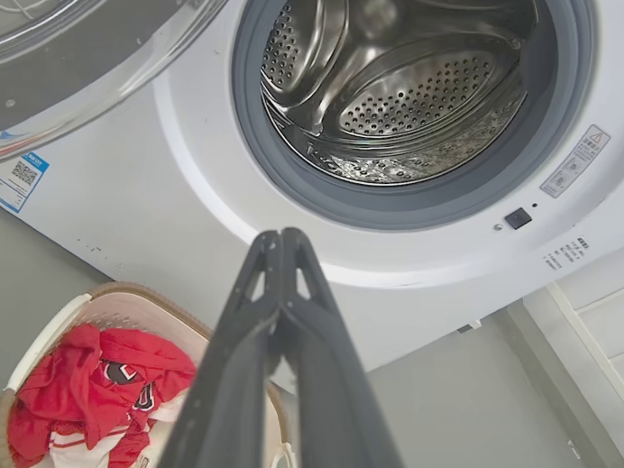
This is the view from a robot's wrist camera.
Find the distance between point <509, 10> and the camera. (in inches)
27.6 inches, roughly.
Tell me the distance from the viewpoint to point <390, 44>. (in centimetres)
Estimated at 77.2 centimetres.
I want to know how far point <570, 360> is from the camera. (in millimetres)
It's roughly 1681 millimetres from the lens.
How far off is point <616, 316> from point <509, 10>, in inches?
53.1 inches or so.
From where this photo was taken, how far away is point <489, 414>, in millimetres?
That's 1273 millimetres.
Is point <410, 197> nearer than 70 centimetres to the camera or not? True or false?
True
